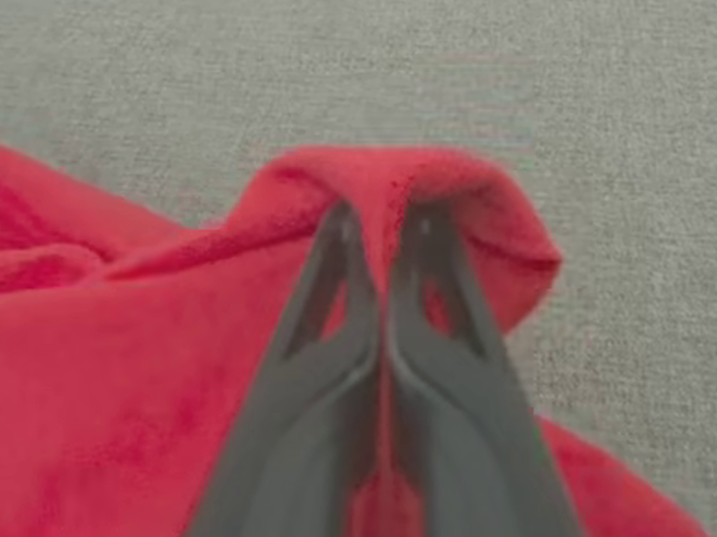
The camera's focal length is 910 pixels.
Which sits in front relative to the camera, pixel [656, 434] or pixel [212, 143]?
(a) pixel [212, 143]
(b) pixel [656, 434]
b
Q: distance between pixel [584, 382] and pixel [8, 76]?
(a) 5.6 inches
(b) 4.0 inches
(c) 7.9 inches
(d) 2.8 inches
c
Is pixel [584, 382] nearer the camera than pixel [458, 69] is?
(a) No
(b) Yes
b
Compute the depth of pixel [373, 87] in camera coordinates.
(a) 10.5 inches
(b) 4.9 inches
a
